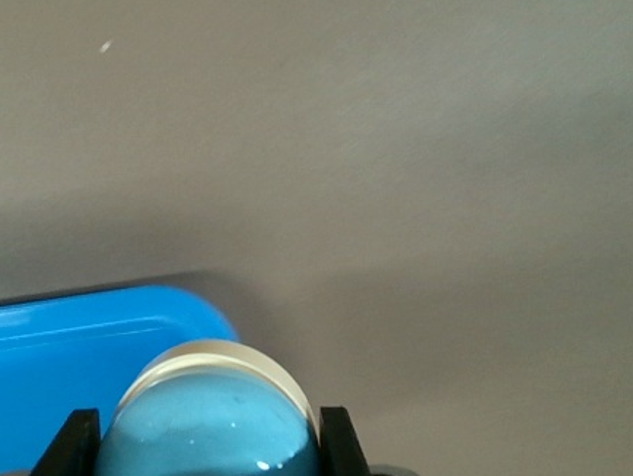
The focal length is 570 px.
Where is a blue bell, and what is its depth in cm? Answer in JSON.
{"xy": [207, 475], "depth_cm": 12.6}
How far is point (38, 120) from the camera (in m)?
0.255
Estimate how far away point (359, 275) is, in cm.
26.1
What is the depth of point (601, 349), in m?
0.263
